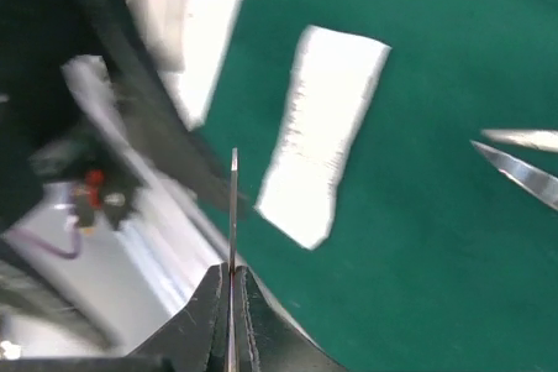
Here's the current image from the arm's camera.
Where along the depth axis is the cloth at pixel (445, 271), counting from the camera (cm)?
~24.9 centimeters.
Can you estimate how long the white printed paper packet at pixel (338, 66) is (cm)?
~13.2 centimeters.
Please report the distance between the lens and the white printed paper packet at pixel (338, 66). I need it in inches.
~11.4 inches.
